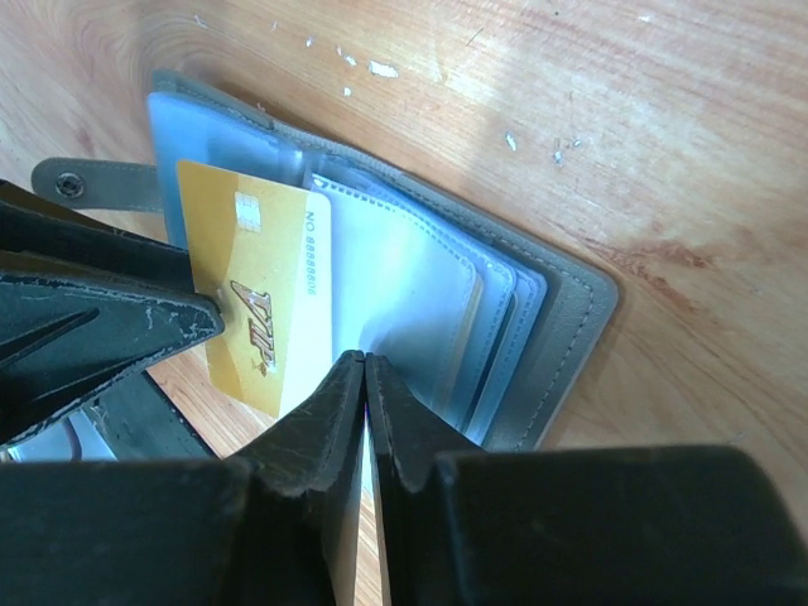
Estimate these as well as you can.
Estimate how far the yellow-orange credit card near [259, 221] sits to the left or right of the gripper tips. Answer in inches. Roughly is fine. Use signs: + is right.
-1

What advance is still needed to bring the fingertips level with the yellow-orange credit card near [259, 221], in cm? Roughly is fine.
3

